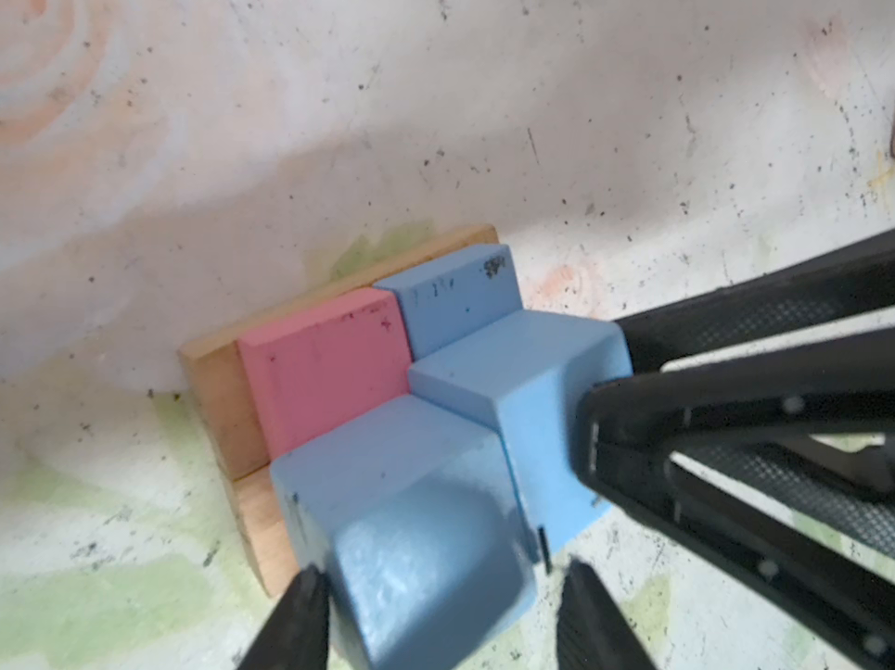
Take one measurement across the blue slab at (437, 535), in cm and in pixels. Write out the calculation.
Physical size ≈ 3.1 cm
Edges: (330, 585), (517, 500)
Size in pixels = sqrt((517 - 330)^2 + (585 - 500)^2) = 205 px
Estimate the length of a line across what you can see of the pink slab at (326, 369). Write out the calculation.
Physical size ≈ 3.0 cm
Edges: (252, 398), (407, 339)
Size in pixels = sqrt((407 - 252)^2 + (398 - 339)^2) = 166 px
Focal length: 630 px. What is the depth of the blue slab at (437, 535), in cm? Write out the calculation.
Depth = focal length * physical size / size in pixels = 630 * 3.1 / 205 = 9.5 cm
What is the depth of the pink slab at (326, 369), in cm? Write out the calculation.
Depth = focal length * physical size / size in pixels = 630 * 3.0 / 166 = 11.4 cm
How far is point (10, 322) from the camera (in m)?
0.12
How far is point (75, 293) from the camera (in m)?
0.12
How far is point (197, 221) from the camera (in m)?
0.13
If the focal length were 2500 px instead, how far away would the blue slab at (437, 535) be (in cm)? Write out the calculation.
Depth = focal length * physical size / size in pixels = 2500 * 3.1 / 205 = 37.8 cm
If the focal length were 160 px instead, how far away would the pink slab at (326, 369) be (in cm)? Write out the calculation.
Depth = focal length * physical size / size in pixels = 160 * 3.0 / 166 = 2.9 cm
